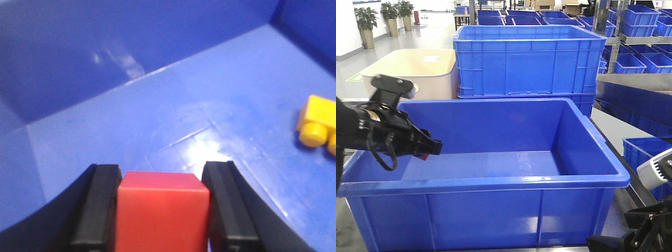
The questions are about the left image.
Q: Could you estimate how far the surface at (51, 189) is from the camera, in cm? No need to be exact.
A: That's 30 centimeters.
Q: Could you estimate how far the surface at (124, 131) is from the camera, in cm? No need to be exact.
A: That's 34 centimeters.
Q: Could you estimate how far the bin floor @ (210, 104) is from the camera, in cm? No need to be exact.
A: That's 36 centimeters.
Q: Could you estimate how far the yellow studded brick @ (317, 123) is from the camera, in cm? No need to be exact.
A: That's 30 centimeters.
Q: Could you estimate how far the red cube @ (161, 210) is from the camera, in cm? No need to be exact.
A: That's 9 centimeters.
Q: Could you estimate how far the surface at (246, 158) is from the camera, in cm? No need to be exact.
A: That's 31 centimeters.
